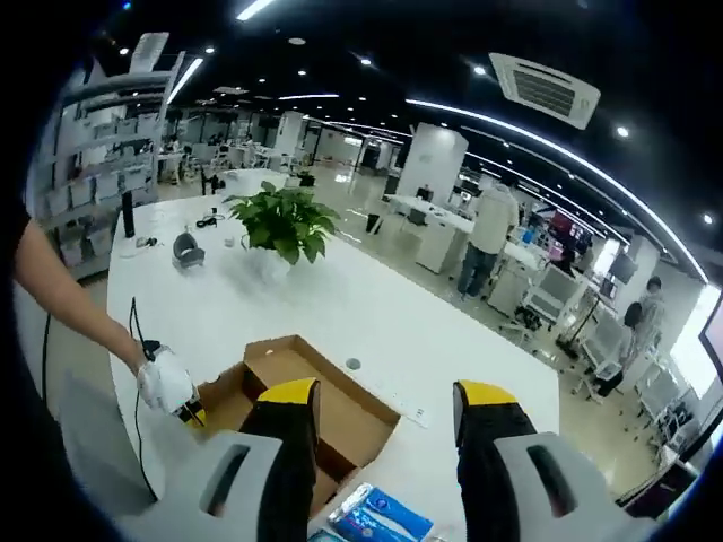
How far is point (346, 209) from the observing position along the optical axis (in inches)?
184.64

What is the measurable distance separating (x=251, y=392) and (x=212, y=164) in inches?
241.21

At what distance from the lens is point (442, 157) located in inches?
192.90

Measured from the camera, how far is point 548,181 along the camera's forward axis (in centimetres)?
457.3

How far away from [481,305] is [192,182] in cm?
616.5

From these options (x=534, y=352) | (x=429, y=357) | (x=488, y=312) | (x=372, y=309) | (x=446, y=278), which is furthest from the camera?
(x=446, y=278)

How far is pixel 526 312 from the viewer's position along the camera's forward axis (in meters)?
2.540

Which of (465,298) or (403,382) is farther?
(465,298)

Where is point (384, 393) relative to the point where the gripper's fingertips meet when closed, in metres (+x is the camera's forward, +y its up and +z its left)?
(0.412, -0.235, -0.001)

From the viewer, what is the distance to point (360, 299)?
0.863 meters

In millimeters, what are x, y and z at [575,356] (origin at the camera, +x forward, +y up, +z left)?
(2415, -1152, -2810)

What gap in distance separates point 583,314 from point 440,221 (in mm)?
3118

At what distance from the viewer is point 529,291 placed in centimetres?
211.0

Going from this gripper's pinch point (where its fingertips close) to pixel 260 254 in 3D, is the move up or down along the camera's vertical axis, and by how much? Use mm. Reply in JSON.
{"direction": "up", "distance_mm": 127}

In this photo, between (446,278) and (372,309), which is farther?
(446,278)

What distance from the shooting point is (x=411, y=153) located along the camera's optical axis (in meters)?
5.049

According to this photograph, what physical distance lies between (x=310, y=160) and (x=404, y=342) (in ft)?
20.145

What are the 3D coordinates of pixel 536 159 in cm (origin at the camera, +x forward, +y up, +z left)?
(433.3, 279.9, -376.3)

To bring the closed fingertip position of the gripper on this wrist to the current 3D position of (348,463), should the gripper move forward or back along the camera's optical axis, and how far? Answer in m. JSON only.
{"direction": "forward", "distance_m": 0.168}

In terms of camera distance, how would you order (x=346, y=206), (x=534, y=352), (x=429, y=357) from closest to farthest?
(x=429, y=357) < (x=534, y=352) < (x=346, y=206)

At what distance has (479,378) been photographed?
669mm

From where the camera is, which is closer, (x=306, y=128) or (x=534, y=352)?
(x=534, y=352)

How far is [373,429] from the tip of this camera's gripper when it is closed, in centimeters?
38.3

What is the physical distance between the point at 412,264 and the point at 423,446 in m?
3.037

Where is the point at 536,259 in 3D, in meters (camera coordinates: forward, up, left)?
(3.194, 0.267, -2.475)

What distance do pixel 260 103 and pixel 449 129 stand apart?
5263 millimetres

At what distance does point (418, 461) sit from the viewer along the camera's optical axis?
1.286 ft
